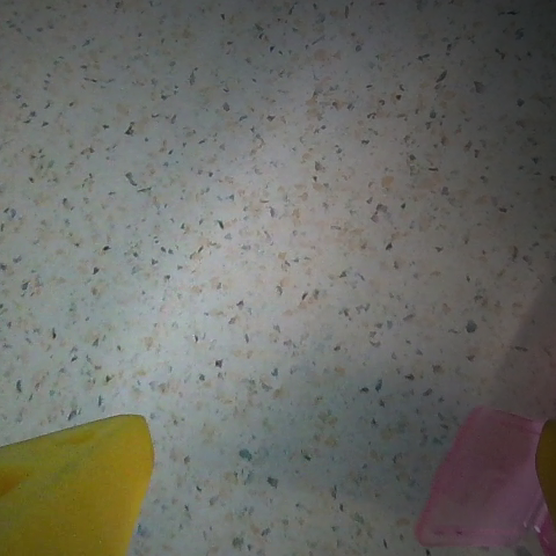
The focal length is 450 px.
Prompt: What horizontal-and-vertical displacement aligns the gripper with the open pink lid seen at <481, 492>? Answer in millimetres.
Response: 39 mm right, 37 mm down

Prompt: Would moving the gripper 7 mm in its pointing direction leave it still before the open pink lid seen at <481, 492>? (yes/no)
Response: Yes

